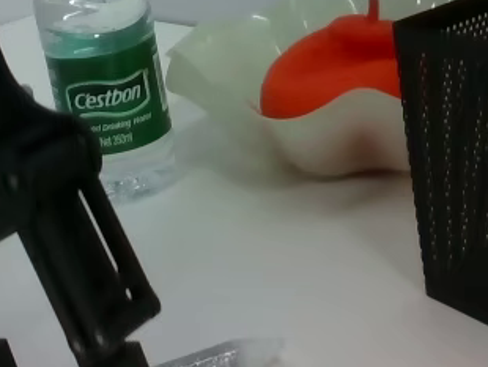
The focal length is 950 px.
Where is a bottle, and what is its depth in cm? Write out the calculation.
Position in the image: (92, 7)
Edge pixels: (41, 42), (152, 17)
Apparent span = √((152 - 41)² + (42 - 17)²) = 114 px
Real span ≈ 5.9 cm
Distance = focal length × real span / apparent span = 950 × 5.9 / 114 = 49.2 cm
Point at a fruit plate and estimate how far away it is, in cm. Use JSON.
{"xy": [222, 62], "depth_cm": 57.1}
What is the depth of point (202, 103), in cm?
49.1
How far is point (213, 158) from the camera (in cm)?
53.4
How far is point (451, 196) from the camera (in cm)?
33.9
